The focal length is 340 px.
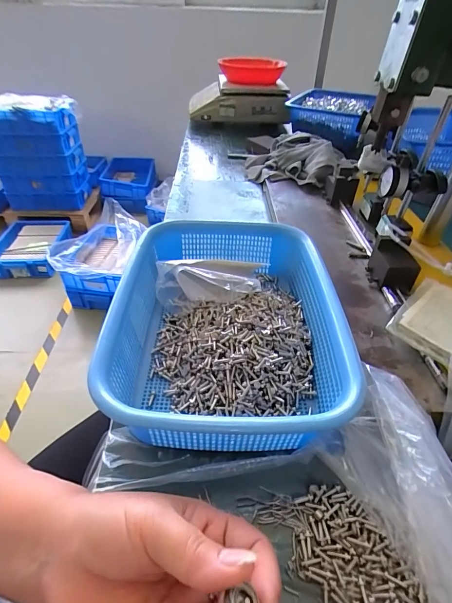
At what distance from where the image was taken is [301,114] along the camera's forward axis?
893mm

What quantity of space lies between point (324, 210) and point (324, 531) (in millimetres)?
496

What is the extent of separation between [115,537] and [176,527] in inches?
1.30

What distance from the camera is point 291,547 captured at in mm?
233

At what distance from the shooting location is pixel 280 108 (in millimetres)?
1023

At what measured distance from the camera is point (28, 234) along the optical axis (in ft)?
6.414

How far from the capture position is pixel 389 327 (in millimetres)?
343

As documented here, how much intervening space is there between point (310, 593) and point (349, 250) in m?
0.405

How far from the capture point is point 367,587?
21.8 centimetres

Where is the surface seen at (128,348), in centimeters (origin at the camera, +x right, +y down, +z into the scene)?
(-9.1, 4.4, 32.2)

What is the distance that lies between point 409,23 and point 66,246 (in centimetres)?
150.9

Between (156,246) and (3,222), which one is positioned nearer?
(156,246)

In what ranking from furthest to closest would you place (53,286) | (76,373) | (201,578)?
(53,286) → (76,373) → (201,578)

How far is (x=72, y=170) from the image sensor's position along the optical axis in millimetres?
2101

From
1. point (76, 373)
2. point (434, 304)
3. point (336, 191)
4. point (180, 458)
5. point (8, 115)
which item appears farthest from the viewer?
point (8, 115)

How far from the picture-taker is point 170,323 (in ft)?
1.281

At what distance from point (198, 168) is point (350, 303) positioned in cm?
57.0

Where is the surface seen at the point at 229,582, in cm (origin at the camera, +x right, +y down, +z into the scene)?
(0.2, 13.0, 15.9)

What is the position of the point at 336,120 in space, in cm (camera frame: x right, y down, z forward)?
(28.2, -46.3, 87.5)

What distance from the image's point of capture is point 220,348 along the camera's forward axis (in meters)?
0.326

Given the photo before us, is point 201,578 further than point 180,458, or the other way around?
point 180,458

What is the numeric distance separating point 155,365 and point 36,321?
1416 millimetres

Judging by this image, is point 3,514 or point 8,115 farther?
point 8,115
